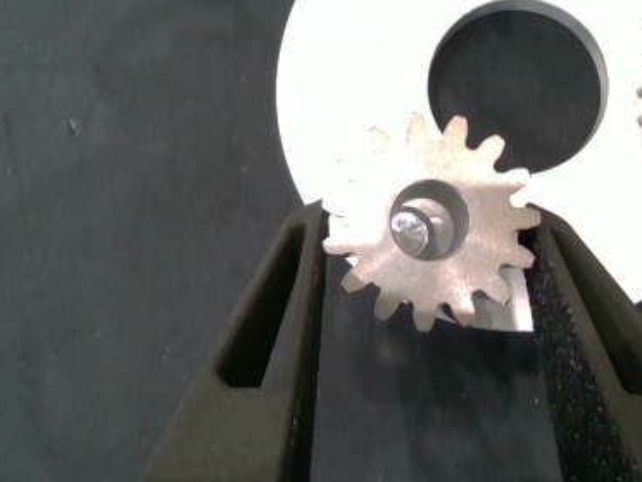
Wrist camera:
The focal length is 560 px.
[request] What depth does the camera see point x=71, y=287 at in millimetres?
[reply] About 183 millimetres.
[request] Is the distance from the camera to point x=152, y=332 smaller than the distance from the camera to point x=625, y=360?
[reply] No.
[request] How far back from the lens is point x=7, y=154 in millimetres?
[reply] About 187 millimetres.
